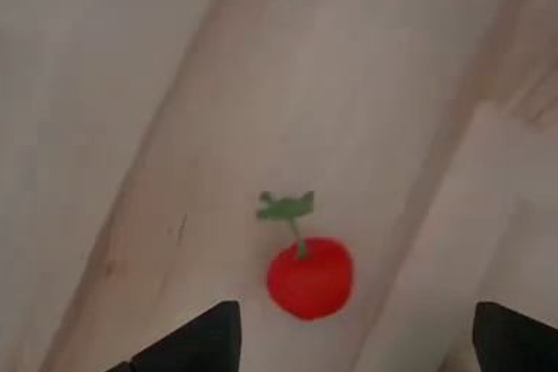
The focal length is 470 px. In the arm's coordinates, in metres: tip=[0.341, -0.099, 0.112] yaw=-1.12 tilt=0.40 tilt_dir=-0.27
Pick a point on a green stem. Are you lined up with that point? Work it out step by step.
Green stem: at (302, 244)
Spot straight below the gripper: (282, 280)
Error right in the image ≈ 0.010 m
Error up in the image ≈ 0.015 m
Image right, in the arm's axes = (cos(yaw), sin(yaw)) = (cos(-1.12), sin(-1.12)) = (0.436, -0.900)
Image up, in the arm's axes = (-sin(yaw), cos(yaw)) = (0.900, 0.436)
Move = error right × image right + error up × image up = 0.010 × (0.436, -0.900) + 0.015 × (0.900, 0.436) = (0.018, -0.002) m
Goal = tip + move = (0.341, -0.099) + (0.018, -0.002) = (0.359, -0.101) m
Distance to move = √(0.018² + (-0.002)²) = 0.018 m
Lined up (within 0.02 m)? 0.018 < 0.02, so yes
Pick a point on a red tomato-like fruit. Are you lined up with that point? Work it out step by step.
Red tomato-like fruit: at (308, 280)
Spot straight below the gripper: (282, 280)
Error right in the image ≈ 0.011 m
Error up in the image ≈ 0.000 m
Image right, in the arm's axes = (cos(yaw), sin(yaw)) = (cos(-1.12), sin(-1.12)) = (0.436, -0.900)
Image up, in the arm's axes = (-sin(yaw), cos(yaw)) = (0.900, 0.436)
Move = error right × image right + error up × image up = 0.011 × (0.436, -0.900) + 0.000 × (0.900, 0.436) = (0.005, -0.010) m
Goal = tip + move = (0.341, -0.099) + (0.005, -0.010) = (0.346, -0.109) m
Distance to move = √(0.005² + (-0.010)²) = 0.011 m
Lined up (within 0.02 m)? 0.011 < 0.02, so yes
